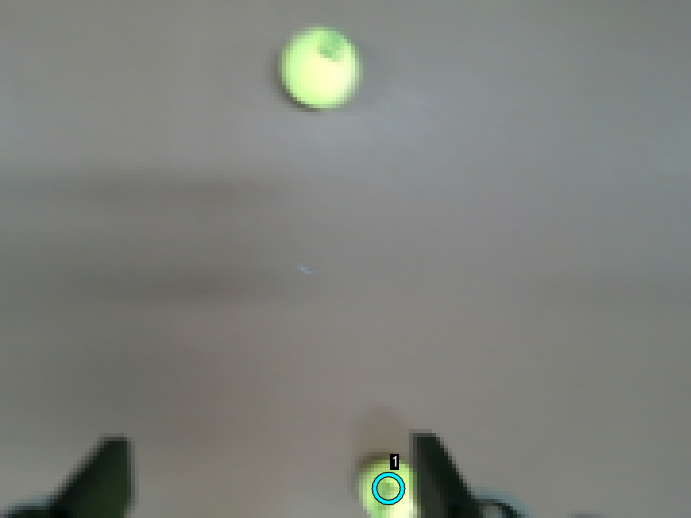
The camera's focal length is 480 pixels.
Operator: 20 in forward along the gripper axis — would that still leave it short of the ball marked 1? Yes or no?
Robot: No.
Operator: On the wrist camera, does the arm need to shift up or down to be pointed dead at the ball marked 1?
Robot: Down.
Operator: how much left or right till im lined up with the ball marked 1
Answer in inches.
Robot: 4.2 in right.
